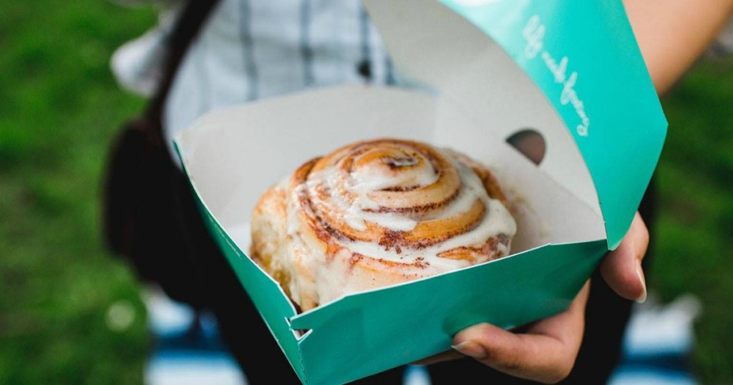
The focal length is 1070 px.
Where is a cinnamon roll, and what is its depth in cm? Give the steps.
Location: (377, 220)
Edges: (252, 242), (505, 198)
Apparent size = √((505 - 252)² + (242 - 198)²) = 257 px
Actual size ≈ 10.0 cm
Distance from the camera = focal length × actual size / apparent size = 1070 × 10.0 / 257 = 41.6 cm
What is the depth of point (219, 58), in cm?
54.9
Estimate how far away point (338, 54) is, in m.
0.536
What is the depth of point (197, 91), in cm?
56.1
